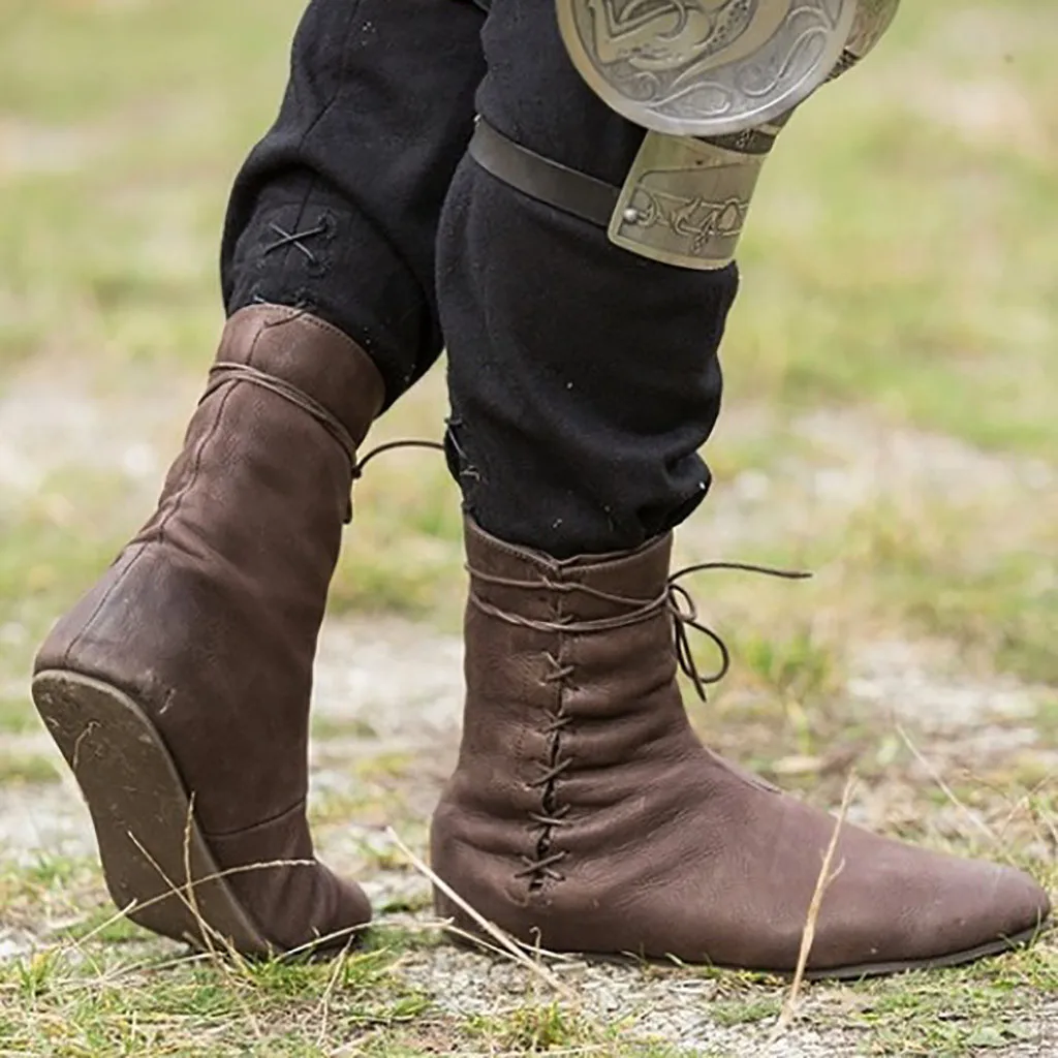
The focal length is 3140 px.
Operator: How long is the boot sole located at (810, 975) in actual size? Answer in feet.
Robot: 0.9 ft
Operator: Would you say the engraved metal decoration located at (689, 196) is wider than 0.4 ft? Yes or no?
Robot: no
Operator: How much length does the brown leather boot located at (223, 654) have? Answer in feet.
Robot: 1.0 ft
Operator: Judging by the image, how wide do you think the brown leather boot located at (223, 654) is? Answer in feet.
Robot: 0.4 ft
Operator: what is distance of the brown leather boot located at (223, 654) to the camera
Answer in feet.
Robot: 4.9 ft
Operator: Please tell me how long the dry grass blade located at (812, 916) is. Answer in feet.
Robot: 0.4 ft
